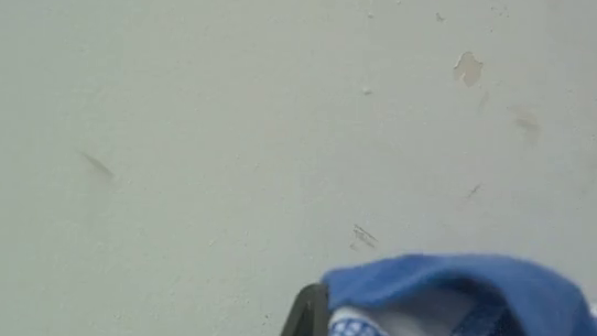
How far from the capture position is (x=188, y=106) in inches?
10.17

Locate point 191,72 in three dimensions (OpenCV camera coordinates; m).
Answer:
(-0.049, -0.044, 0.262)

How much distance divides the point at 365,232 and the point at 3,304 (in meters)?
0.15

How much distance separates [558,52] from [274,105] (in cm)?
17.0

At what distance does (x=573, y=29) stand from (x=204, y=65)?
0.689ft

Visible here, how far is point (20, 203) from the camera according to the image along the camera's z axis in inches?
8.36

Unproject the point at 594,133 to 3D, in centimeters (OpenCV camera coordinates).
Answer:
(17.9, -2.1, 31.5)

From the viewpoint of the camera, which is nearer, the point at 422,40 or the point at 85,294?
the point at 85,294

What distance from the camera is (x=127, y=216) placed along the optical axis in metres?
0.22

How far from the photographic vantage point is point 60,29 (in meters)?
0.25

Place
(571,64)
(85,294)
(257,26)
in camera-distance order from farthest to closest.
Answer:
1. (571,64)
2. (257,26)
3. (85,294)

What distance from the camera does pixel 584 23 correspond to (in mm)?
308

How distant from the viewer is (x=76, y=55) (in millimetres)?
250

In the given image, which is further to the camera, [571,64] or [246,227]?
[571,64]

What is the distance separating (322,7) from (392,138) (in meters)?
0.07

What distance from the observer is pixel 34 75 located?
0.25 metres

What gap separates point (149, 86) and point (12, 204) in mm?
78

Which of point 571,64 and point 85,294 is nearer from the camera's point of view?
point 85,294

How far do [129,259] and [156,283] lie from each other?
15 mm

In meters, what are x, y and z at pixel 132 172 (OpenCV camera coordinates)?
(-0.067, 0.002, 0.226)

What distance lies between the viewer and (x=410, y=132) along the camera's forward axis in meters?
0.29

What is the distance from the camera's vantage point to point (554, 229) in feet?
0.97

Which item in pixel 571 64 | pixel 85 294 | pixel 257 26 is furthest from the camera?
pixel 571 64
